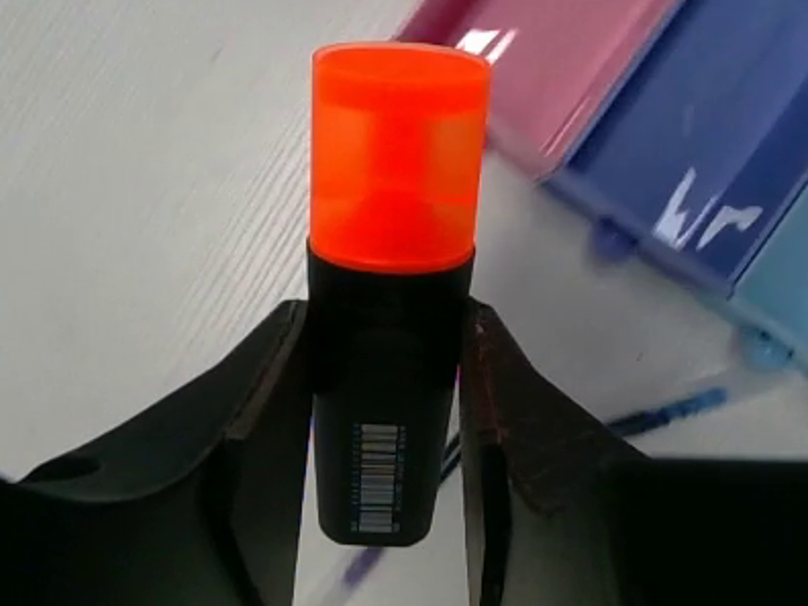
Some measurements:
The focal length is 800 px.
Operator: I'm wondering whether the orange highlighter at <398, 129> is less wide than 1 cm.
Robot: No
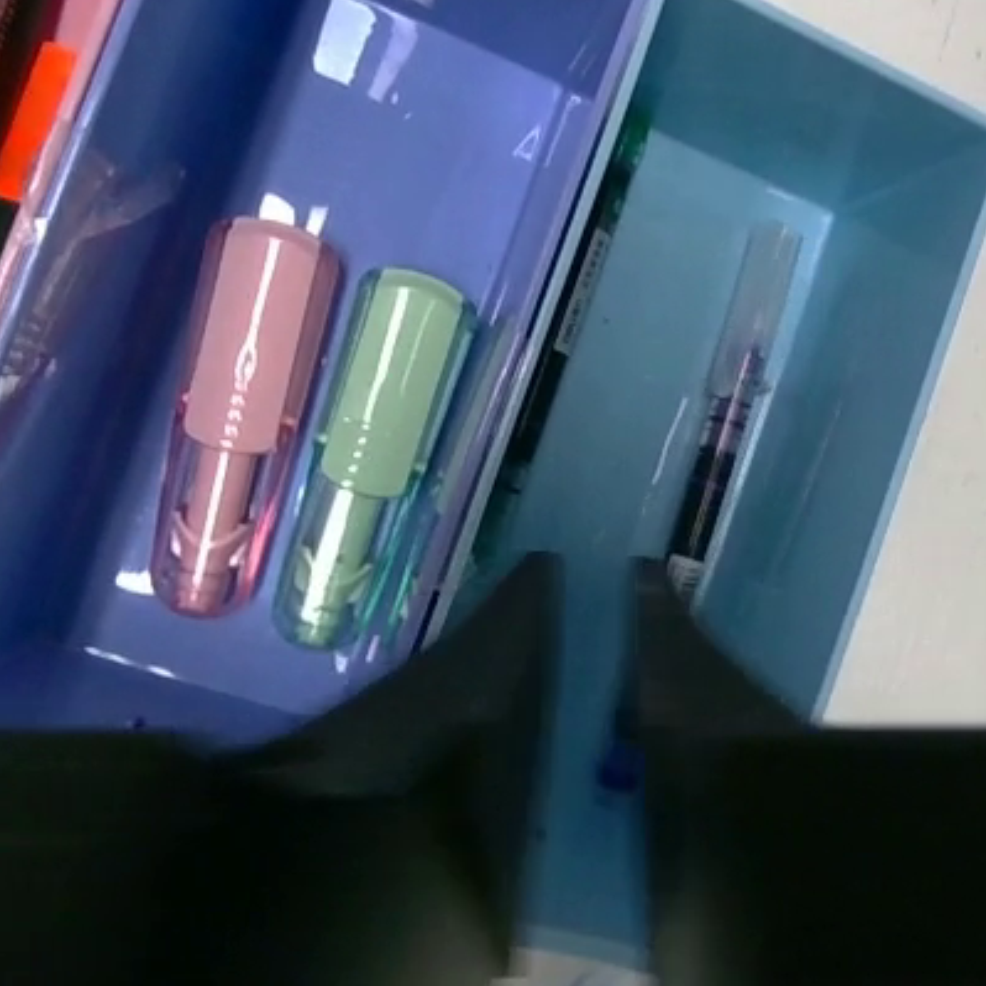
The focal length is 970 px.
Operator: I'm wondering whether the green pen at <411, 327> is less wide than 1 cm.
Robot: No
